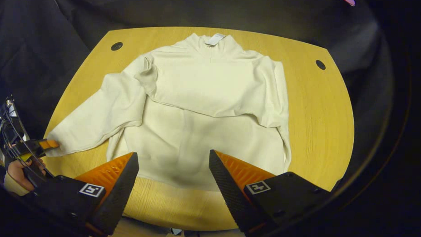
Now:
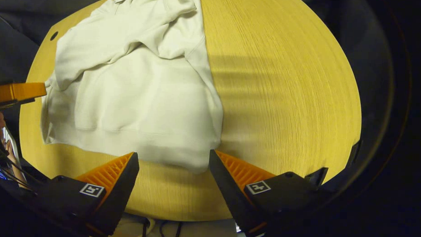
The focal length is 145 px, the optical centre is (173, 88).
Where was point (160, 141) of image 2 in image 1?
hidden
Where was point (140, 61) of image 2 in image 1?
[247, 123]
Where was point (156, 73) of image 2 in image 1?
[257, 135]
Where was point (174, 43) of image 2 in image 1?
[270, 113]
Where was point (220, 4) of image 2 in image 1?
[294, 79]
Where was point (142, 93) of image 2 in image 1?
[246, 149]
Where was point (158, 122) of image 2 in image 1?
hidden
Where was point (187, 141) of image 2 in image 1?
hidden
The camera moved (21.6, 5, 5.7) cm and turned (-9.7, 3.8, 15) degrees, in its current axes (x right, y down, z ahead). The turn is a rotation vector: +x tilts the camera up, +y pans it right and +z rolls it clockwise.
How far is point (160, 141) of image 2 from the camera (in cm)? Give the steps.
In image 1: hidden, so can't triangulate
Depth by eye ≈ 19.9 cm
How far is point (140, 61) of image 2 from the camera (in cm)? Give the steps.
In image 1: (247, 123)
Lens distortion: too large to triangulate
Depth by eye ≈ 25.1 cm
